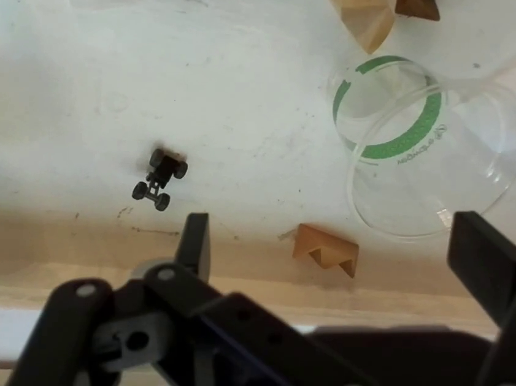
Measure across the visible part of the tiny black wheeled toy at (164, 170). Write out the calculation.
Real size ≈ 3.8 cm
Edge pixels: (149, 200), (174, 152)
Apparent size = sqrt((174 - 149)^2 + (200 - 152)^2) = 54 px
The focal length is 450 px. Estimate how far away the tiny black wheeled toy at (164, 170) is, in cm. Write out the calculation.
Distance = focal length * real size / apparent size = 450 * 3.8 / 54 = 31.7 cm
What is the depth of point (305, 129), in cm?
32.3
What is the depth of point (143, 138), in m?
0.309
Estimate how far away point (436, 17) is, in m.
0.268
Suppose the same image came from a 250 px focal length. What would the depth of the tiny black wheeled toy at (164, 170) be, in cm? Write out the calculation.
Distance = focal length * real size / apparent size = 250 * 3.8 / 54 = 17.6 cm
